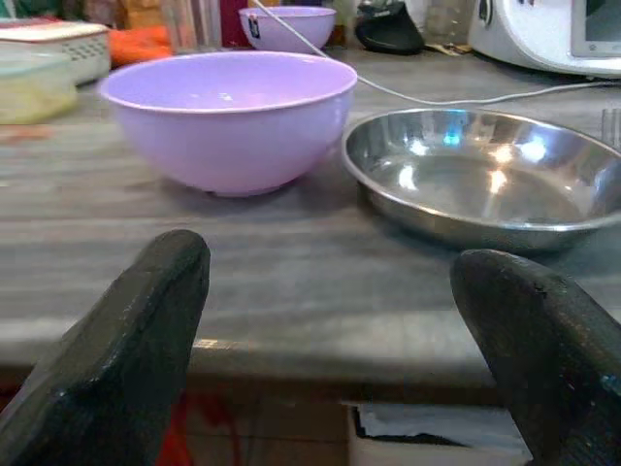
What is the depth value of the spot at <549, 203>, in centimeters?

approx. 22 centimeters

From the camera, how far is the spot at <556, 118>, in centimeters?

approx. 37 centimeters

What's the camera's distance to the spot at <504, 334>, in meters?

approx. 0.08 meters

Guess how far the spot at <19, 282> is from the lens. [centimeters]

approx. 17 centimeters

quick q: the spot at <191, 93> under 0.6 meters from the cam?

yes

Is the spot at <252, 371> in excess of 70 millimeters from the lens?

yes

